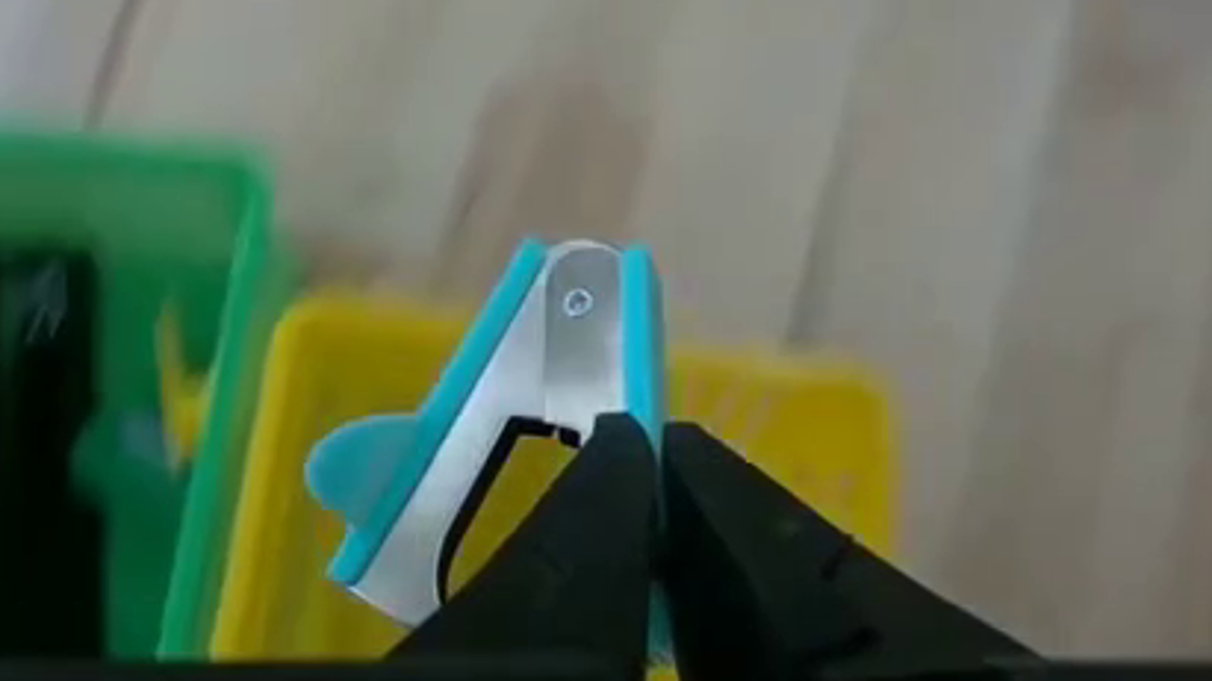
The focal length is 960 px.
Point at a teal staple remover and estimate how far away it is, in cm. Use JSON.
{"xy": [552, 364], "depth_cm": 12.2}
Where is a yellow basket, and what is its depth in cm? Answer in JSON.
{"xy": [358, 349], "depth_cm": 21.0}
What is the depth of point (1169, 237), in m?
0.254
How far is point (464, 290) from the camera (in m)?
0.260
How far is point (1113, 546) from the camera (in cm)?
24.4
